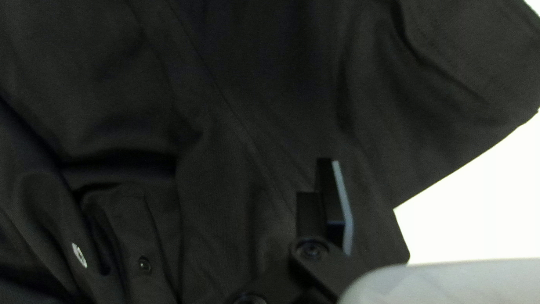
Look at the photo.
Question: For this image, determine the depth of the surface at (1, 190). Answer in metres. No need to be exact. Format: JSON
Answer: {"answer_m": 0.27}

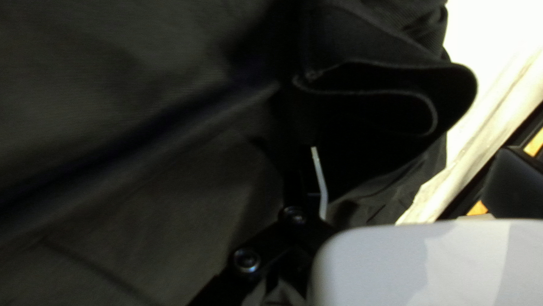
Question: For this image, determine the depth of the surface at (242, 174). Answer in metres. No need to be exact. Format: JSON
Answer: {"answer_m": 0.15}

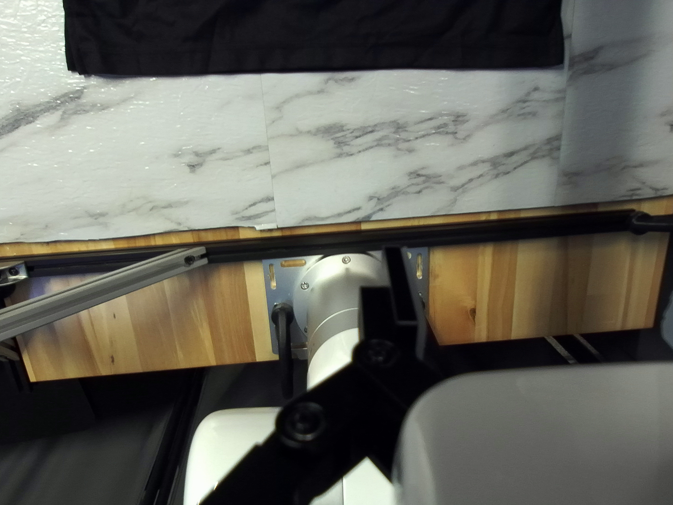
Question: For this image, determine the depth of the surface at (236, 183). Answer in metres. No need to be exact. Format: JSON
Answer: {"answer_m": 0.51}

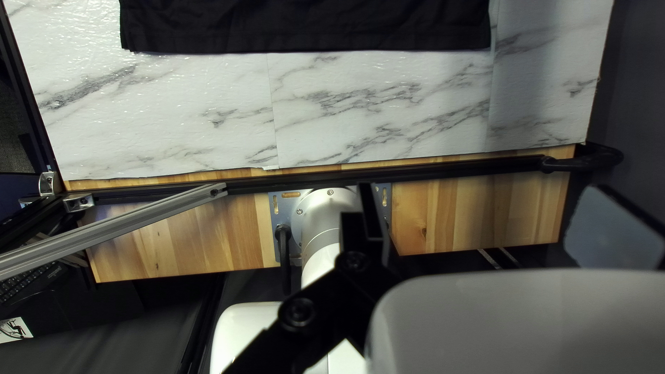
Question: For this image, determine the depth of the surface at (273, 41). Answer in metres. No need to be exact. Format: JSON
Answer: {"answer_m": 0.47}

